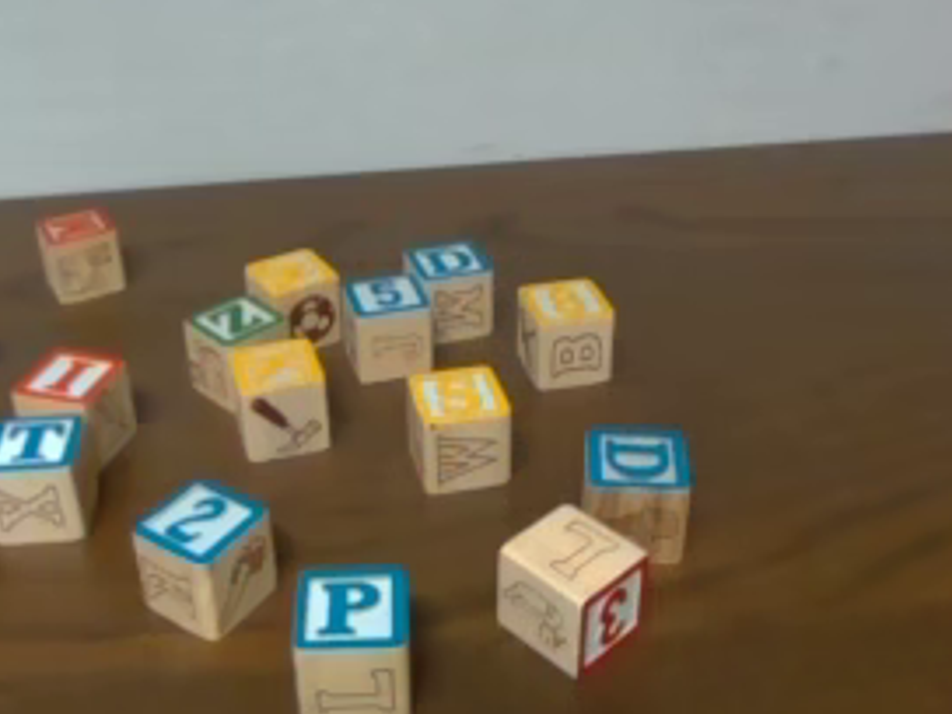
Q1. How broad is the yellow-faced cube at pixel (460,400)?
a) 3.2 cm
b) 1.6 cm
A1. a

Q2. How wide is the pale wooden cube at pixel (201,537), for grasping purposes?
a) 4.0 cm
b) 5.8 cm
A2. a

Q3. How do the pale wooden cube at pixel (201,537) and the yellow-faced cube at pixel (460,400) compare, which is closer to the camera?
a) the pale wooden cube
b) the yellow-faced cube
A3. a

